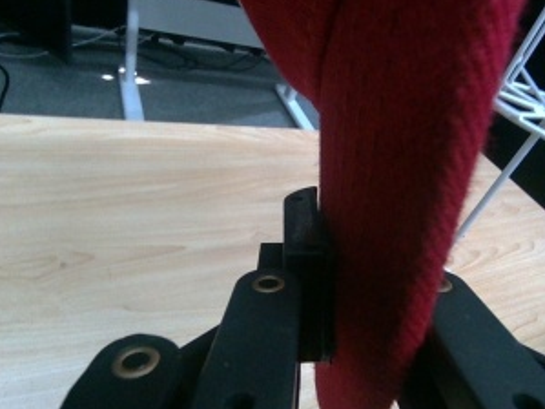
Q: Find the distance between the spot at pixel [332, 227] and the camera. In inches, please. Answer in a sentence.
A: Its depth is about 3.3 inches.
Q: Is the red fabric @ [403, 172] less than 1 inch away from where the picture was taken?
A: no
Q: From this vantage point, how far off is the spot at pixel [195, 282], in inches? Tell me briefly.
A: Roughly 12.7 inches.
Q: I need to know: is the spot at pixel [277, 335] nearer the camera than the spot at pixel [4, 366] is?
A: yes
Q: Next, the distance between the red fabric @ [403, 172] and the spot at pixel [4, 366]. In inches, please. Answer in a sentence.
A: My estimate is 10.9 inches.
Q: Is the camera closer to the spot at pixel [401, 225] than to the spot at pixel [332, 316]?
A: yes
